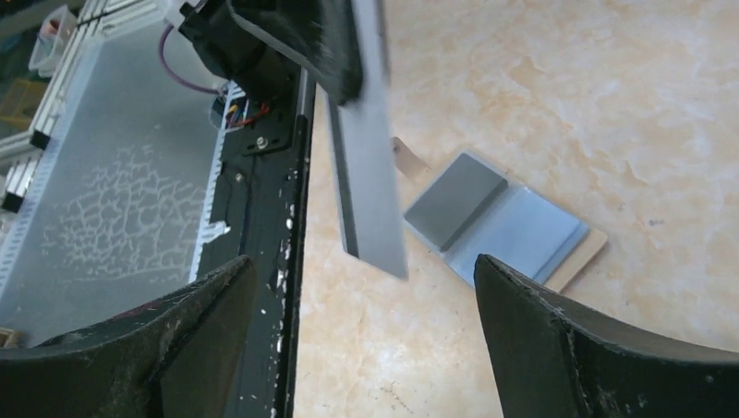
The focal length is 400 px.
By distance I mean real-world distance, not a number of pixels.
| direct distance the point at (102,69)–the point at (173,158) | 13.6 inches |
| the point at (173,158) distance from lens | 21.5 inches |
| the point at (54,18) depth estimate | 90.0 inches |
| measured depth of the point at (102,69) | 28.8 inches |
| the point at (695,181) minus the point at (221,381) depth | 7.4 inches |
